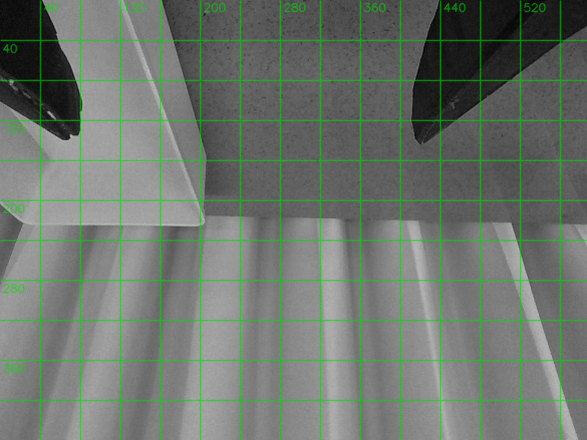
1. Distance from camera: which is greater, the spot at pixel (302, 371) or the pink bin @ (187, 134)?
the spot at pixel (302, 371)
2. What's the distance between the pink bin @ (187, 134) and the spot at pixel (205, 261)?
0.280 m
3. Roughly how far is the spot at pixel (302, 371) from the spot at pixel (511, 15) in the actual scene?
0.571 m
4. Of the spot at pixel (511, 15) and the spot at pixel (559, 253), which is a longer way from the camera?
the spot at pixel (559, 253)
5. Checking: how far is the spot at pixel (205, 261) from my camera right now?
0.660 m
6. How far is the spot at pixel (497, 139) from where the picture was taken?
0.533 m
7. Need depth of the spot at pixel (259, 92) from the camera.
0.459 m
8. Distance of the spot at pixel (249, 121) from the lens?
0.501 m
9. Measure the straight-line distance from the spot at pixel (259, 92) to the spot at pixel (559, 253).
0.608 m
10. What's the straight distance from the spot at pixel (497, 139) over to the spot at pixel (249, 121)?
0.328 m
